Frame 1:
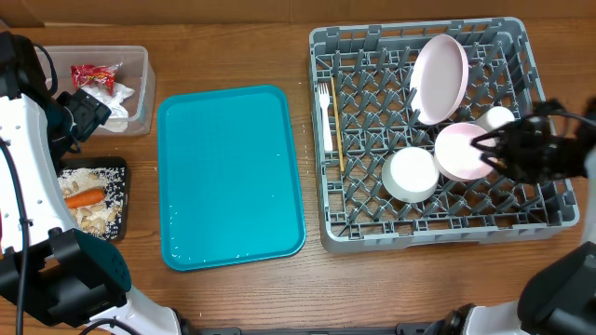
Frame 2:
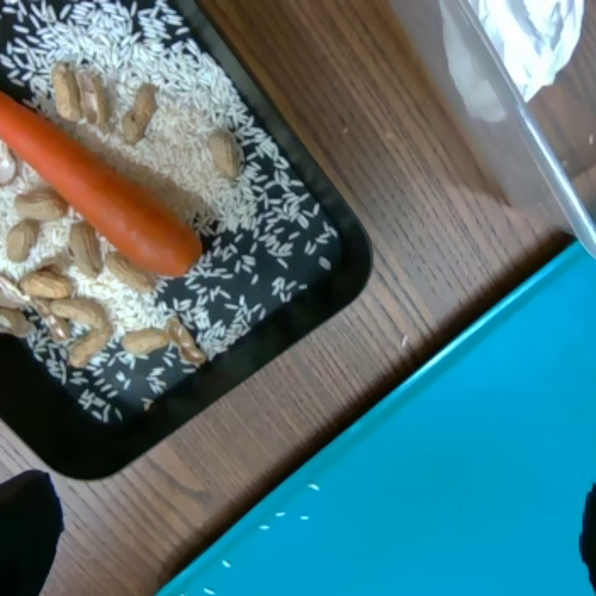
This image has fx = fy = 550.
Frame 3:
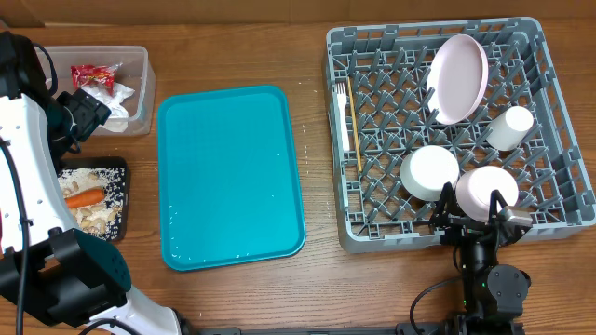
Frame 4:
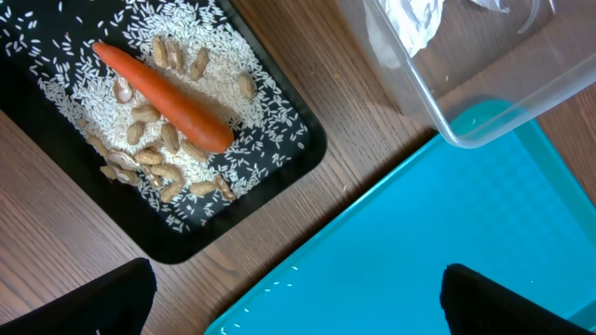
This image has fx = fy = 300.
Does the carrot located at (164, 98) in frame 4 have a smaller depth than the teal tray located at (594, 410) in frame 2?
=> yes
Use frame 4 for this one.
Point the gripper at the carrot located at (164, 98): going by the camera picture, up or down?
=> up
